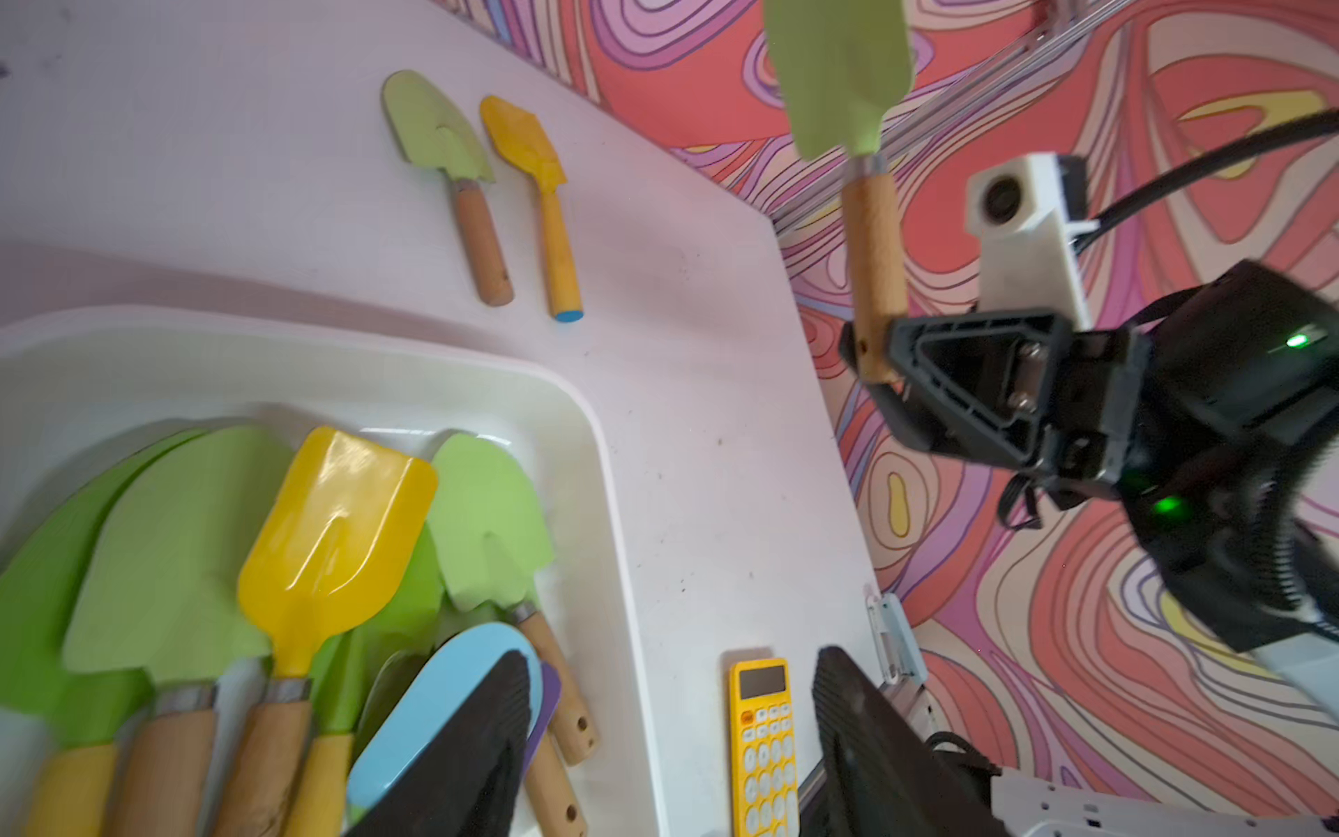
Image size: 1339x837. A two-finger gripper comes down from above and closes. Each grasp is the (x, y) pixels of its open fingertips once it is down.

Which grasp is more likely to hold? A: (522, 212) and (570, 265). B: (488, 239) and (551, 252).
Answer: A

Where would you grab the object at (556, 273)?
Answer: [[512, 204], [567, 217]]

